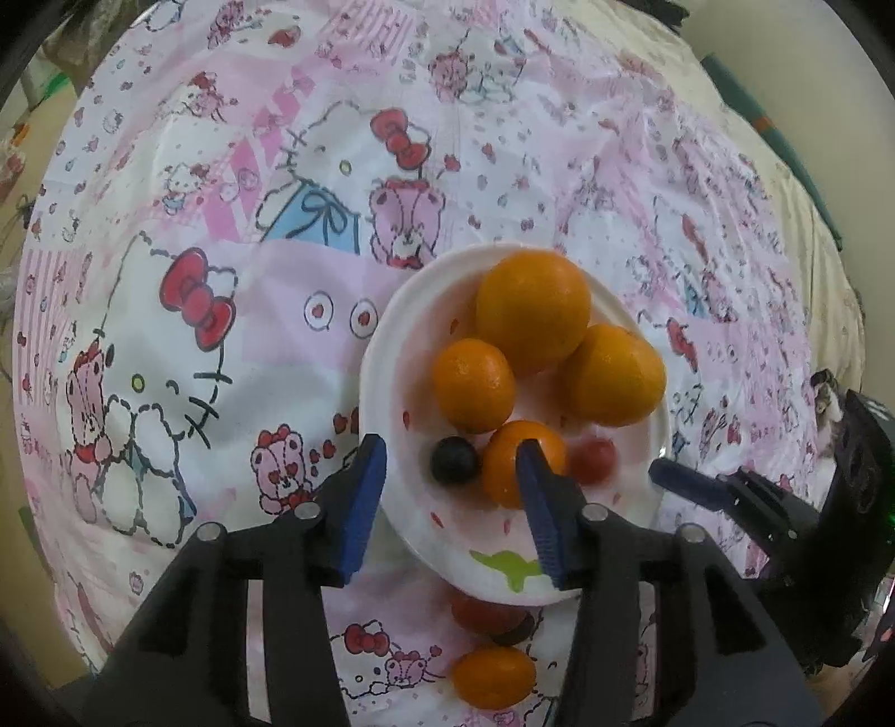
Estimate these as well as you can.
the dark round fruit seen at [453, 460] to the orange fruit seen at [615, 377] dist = 0.09 meters
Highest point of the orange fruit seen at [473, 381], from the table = 0.02 meters
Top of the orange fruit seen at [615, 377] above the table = 0.03 meters
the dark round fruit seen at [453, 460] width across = 0.02 meters
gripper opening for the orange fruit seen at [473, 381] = 0.04 meters
